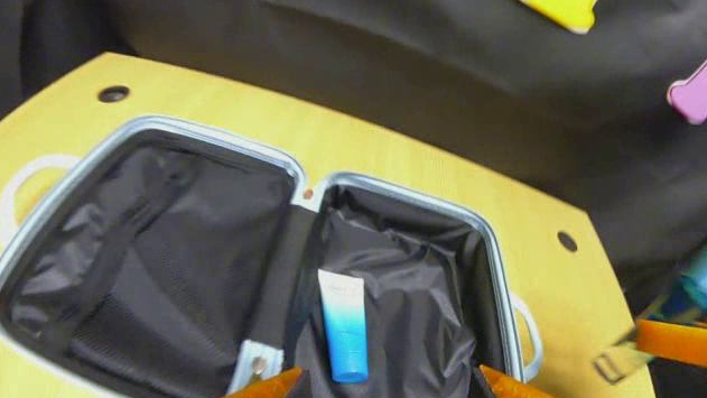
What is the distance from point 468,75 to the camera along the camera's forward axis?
494mm

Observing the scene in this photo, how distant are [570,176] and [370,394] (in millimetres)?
590

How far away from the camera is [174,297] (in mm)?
228

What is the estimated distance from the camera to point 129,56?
0.496 metres

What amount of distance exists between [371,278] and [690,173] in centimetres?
76.4

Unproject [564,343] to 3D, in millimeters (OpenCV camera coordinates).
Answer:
(289, 226, 391)

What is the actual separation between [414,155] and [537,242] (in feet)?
0.873

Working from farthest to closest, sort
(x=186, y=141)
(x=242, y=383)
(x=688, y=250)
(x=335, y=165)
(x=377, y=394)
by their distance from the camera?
(x=688, y=250), (x=335, y=165), (x=186, y=141), (x=377, y=394), (x=242, y=383)

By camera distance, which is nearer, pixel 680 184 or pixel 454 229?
pixel 454 229

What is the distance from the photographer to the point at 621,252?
0.708 m

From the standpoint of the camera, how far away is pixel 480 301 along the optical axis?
341 mm

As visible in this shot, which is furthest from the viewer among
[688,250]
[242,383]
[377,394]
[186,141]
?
[688,250]

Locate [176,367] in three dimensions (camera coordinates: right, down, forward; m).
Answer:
(-0.120, 0.119, 0.187)

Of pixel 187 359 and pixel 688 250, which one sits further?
pixel 688 250

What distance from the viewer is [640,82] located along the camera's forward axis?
0.434 metres

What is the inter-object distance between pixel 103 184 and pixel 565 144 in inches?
26.77

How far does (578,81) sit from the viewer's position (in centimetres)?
46.5

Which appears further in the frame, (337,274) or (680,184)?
(680,184)

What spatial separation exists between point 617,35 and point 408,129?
408mm

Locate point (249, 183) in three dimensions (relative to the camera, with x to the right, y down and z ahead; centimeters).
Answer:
(-10.4, -1.9, 34.2)

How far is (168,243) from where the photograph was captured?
0.262 meters

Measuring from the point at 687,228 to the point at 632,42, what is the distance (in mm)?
580

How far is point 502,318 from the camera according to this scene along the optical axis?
0.992ft
